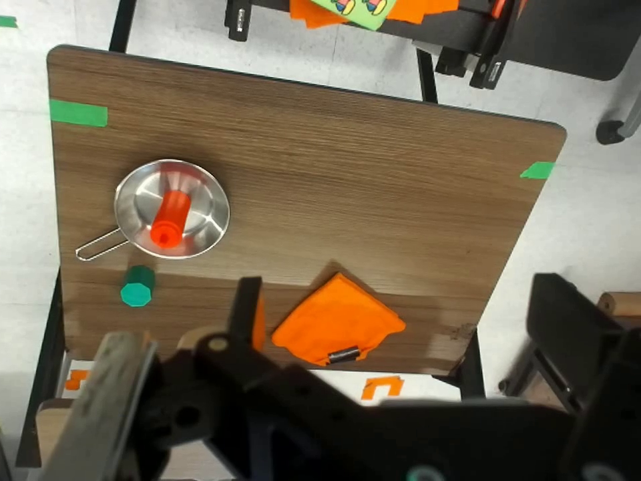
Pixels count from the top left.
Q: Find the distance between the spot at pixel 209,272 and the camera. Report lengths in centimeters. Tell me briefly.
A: The depth of the spot at pixel 209,272 is 68.0 centimetres.
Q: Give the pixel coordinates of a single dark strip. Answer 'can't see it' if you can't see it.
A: 344,355
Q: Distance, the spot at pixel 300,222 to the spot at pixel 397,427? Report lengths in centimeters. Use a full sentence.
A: The actual distance between the spot at pixel 300,222 and the spot at pixel 397,427 is close to 57.7 centimetres.
